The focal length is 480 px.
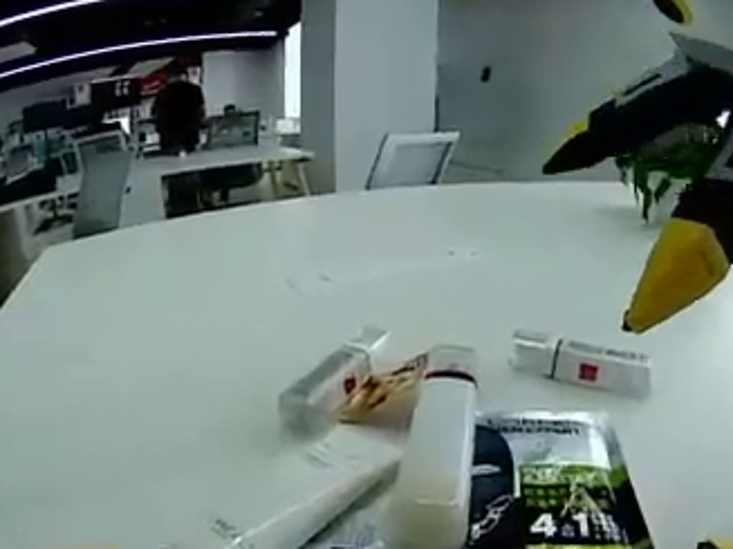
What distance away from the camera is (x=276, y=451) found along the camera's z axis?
0.301 meters

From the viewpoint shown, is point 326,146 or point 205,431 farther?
point 326,146

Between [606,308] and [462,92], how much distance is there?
132.69 inches

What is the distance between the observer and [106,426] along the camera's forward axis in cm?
32.3

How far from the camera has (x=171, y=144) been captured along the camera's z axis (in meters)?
3.540

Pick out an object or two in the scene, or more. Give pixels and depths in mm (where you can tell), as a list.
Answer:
- small clear bottle (326, 382)
- round white table (137, 317): 521 mm
- chair (409, 155): 1368 mm
- potted plant (666, 155)
- red label (579, 364): 351 mm
- orange packet (388, 386): 341 mm

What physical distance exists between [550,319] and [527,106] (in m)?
2.923

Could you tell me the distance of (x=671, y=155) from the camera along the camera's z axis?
82.9 centimetres

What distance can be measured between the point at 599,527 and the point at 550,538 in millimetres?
31

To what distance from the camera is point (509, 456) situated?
0.903 feet

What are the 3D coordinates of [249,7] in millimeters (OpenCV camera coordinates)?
(-1505, -3328, 5109)

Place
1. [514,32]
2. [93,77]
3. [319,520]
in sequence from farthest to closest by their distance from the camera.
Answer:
[93,77] → [514,32] → [319,520]

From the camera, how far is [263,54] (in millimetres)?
5542

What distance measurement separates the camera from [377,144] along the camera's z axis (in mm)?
2938

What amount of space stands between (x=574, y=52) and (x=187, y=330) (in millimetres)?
2966

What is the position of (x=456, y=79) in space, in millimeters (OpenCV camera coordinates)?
(677, -1584, 3549)

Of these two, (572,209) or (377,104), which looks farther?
(377,104)

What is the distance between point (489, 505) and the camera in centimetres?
23.9
